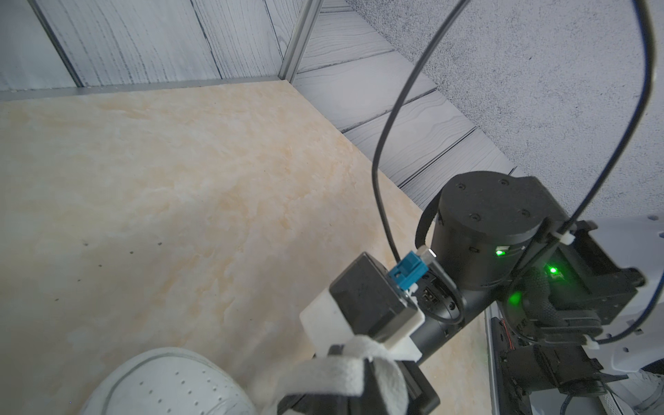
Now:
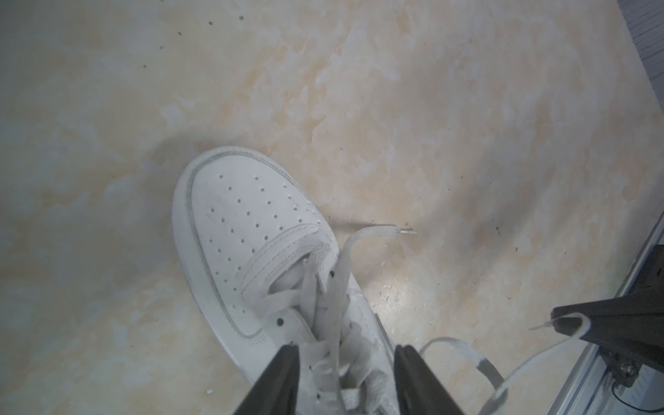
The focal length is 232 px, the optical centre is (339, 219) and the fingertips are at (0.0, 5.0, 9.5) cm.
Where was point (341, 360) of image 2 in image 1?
out of view
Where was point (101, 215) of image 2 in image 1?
out of view
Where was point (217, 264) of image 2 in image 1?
out of view
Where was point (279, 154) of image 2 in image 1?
[194, 340]
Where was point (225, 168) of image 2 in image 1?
[146, 374]
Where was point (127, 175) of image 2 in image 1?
out of view
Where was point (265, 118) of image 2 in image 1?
[179, 313]
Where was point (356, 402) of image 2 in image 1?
out of view
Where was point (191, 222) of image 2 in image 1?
out of view
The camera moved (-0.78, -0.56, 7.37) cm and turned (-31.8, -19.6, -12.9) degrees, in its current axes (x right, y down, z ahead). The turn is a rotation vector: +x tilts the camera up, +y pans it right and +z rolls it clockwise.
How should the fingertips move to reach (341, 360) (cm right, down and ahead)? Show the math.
Same point in image 1: out of view, so can't triangulate
Depth ~ 10.8 cm
Right of the camera ~ 0.1 cm
Down from the camera ~ 6.1 cm
Offset = (right, down, depth) - fingertips = (0.1, 6.1, 10.8) - (0.0, 5.0, 9.5) = (0.1, 1.1, 1.3) cm
Between the fingers? maybe
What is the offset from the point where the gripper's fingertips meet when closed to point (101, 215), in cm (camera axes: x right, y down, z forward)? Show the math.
Same point in image 1: out of view, so can't triangulate
Depth ~ 14.9 cm
Right of the camera = (x - centre x) * depth / focal length = (101 - 339) * 14.9 / 232 = -15.3 cm
Down from the camera = (y - centre y) * depth / focal length = (215 - 219) * 14.9 / 232 = -0.3 cm
Offset = (right, down, depth) - fingertips = (-15.3, -0.3, 14.9) - (0.0, 5.0, 9.5) = (-15.3, -5.3, 5.4) cm
Between the fingers? no
